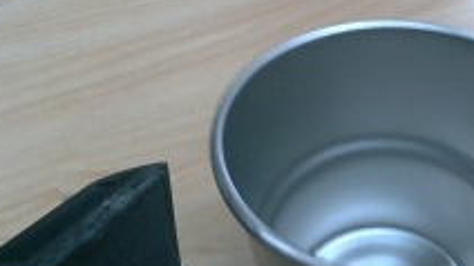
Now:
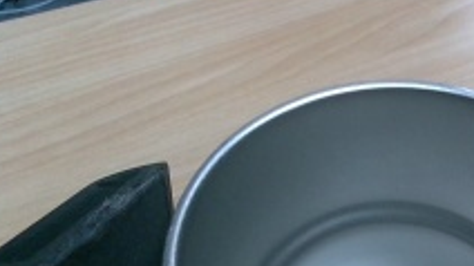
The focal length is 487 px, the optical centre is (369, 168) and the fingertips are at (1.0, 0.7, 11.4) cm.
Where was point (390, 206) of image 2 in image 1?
[388, 138]
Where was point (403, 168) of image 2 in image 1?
[402, 99]
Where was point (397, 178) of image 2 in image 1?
[397, 108]
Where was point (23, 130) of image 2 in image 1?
[48, 75]
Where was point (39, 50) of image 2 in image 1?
[59, 3]
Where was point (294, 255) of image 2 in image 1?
[302, 179]
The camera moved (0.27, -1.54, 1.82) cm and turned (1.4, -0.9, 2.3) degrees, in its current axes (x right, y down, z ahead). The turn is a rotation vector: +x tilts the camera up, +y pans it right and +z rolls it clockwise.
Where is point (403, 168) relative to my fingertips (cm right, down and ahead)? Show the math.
In image 1: (402, 99)
Lens distortion: small
Without the rotation = (402, 99) rotated by (-1.4, 0.9, -2.3) degrees = (407, 110)
Disparity in y = 110 - 168 = -58 px
Pixels from centre = 110 - 168 = -58 px
Depth = (focal length * move down - pixels from centre * move ahead) / disparity = (487 * (-1.54) - (-58) * 1.82) / (-58) = (-749.98 - (-105.56)) / (-58) = -644.42 / (-58) = 11.1 cm
Right of the camera = (x - centre x) * depth / focal length = (403 - 369) * 11.1 / 487 = 0.8 cm
Down from the camera = (y - centre y) * depth / focal length = (168 - 168) * 11.1 / 487 = 0.0 cm
Offset = (right, down, depth) - fingertips = (0.8, 0.0, 11.1) - (1.0, 0.7, 11.4) = (-0.2, -0.7, -0.3) cm
Between the fingers? yes
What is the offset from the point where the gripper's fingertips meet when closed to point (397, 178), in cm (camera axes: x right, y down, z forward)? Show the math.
In image 1: (397, 108)
Lens distortion: small
Without the rotation = (397, 108) rotated by (-1.4, 0.9, -2.3) degrees = (402, 119)
Disparity in y = 119 - 178 = -59 px
Pixels from centre = 119 - 168 = -49 px
Depth = (focal length * move down - pixels from centre * move ahead) / disparity = (487 * (-1.54) - (-49) * 1.82) / (-59) = (-749.98 - (-89.18)) / (-59) = -660.8 / (-59) = 11.2 cm
Right of the camera = (x - centre x) * depth / focal length = (397 - 369) * 11.2 / 487 = 0.6 cm
Down from the camera = (y - centre y) * depth / focal length = (178 - 168) * 11.2 / 487 = 0.2 cm
Offset = (right, down, depth) - fingertips = (0.6, 0.2, 11.2) - (1.0, 0.7, 11.4) = (-0.4, -0.5, -0.2) cm
Between the fingers? yes
